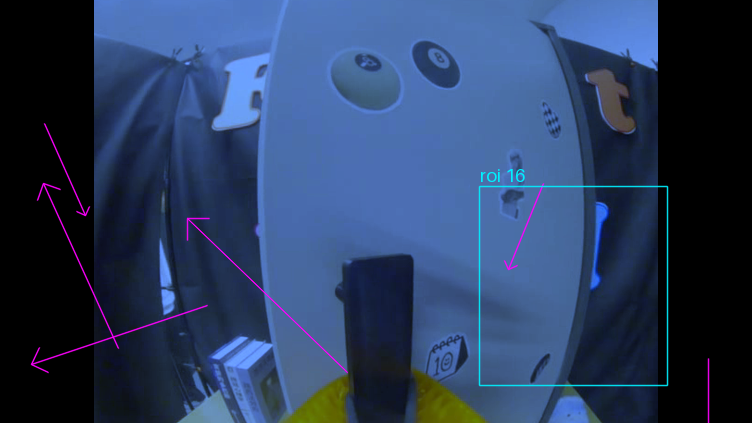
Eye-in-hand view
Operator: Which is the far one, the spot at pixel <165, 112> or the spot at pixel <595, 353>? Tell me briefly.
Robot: The spot at pixel <165, 112> is the more distant one.
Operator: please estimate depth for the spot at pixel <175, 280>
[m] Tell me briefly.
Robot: Depth: 0.731 metres.
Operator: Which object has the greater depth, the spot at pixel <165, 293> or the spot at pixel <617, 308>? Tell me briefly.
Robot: The more distant is the spot at pixel <165, 293>.
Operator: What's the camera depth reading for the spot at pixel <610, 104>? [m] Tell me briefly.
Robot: 0.586 metres or so.
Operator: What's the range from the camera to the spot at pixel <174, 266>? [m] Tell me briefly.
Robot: 0.737 metres from the camera.
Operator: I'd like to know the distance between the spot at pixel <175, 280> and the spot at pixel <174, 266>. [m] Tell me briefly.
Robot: My estimate is 0.050 metres.
